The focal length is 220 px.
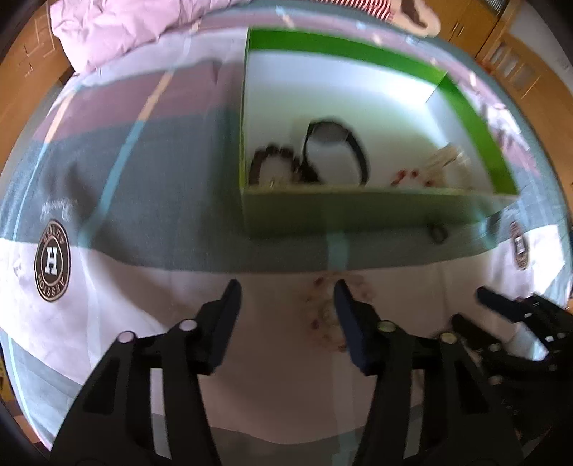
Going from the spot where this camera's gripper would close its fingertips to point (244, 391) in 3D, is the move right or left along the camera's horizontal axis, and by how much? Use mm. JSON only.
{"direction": "left", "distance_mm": 29}

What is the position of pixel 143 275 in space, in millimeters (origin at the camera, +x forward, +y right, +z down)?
(136, -107, 35)

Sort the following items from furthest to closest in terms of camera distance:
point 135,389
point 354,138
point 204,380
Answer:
point 354,138
point 204,380
point 135,389

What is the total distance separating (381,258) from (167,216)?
6.73 inches

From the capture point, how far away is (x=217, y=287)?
5.58 inches

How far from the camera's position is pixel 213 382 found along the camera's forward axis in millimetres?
118

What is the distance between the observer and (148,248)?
144mm

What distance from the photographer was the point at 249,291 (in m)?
0.144

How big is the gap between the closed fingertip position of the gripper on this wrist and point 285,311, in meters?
0.024

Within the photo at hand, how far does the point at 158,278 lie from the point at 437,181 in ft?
0.871

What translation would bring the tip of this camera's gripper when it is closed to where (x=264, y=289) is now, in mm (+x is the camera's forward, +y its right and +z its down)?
(15, -14, 7)

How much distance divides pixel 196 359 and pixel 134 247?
12.3 cm

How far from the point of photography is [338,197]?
103mm

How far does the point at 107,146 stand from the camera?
0.170m

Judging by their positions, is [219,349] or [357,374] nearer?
[219,349]

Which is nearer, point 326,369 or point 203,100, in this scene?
point 326,369

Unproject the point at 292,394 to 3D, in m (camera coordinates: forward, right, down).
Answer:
(0.122, 0.004, 0.116)

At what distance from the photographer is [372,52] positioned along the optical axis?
185 millimetres

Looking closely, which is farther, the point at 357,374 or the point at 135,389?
the point at 357,374

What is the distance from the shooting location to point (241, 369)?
12.5 cm

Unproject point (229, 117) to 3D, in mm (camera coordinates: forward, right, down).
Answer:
(194, -56, -109)

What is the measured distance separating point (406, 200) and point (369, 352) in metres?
0.086

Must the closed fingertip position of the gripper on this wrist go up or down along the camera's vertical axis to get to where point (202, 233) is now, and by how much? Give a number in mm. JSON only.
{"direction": "up", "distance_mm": 31}

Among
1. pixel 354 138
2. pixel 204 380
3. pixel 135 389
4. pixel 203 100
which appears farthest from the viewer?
pixel 203 100

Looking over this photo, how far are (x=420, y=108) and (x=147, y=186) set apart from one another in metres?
0.360

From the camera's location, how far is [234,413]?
11.1 centimetres

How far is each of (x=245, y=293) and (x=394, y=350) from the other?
0.105 metres
